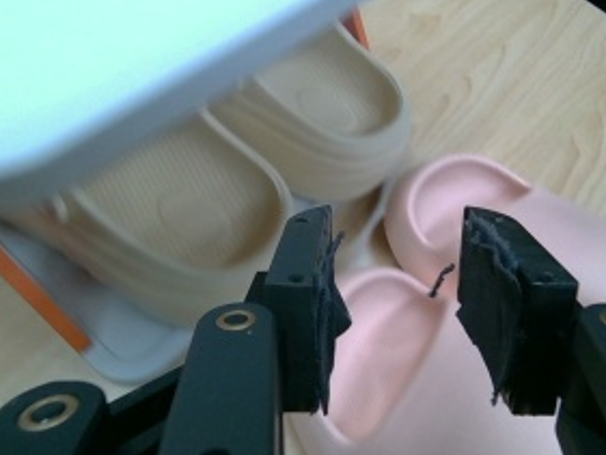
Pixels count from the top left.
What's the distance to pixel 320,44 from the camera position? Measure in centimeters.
Pixel 320,44 sits about 29.7 centimeters away.
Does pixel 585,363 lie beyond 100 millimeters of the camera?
no
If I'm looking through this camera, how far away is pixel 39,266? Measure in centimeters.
Close to 24.9 centimeters.
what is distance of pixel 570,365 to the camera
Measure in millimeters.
I'd say 71 millimeters.
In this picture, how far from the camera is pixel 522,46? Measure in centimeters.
Approximately 41.1 centimeters.
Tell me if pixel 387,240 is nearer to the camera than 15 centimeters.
no
